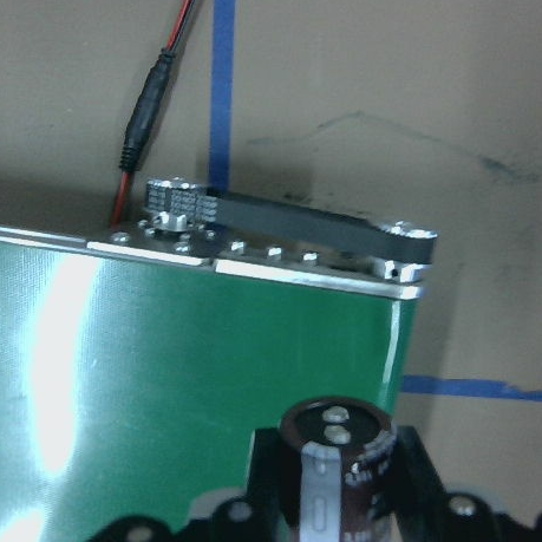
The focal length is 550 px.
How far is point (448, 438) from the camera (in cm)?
29.4
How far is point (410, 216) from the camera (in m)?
0.270
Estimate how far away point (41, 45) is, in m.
0.258
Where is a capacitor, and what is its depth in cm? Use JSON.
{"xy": [339, 438], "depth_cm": 13.0}
